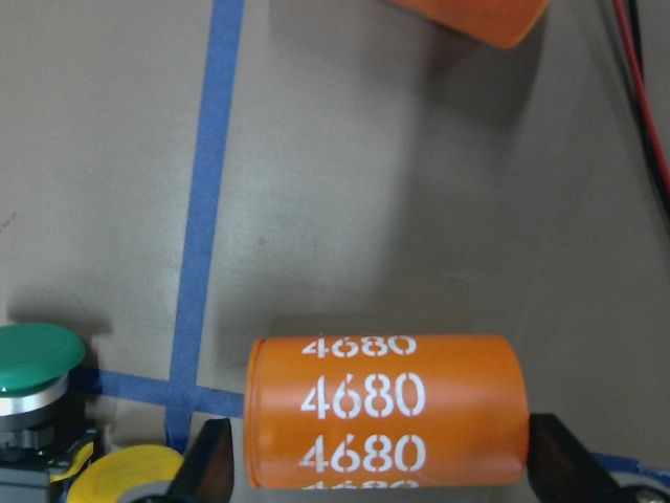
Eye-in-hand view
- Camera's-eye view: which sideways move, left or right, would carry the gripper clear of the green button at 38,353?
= right
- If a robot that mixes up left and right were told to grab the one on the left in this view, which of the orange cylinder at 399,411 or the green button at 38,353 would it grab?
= the orange cylinder
